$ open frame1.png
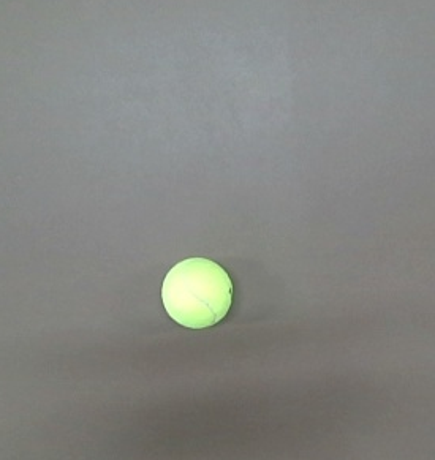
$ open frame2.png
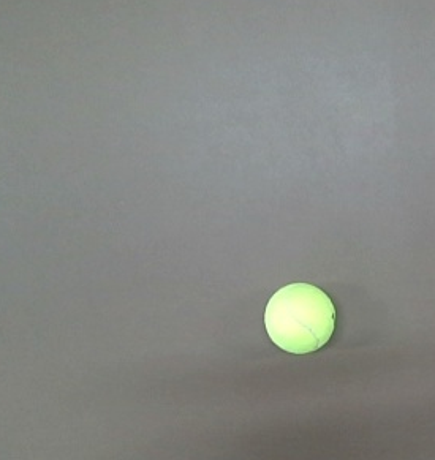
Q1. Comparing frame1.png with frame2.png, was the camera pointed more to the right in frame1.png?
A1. yes

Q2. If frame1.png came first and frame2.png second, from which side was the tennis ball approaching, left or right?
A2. left

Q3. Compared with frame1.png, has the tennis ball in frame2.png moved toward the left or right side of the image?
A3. right

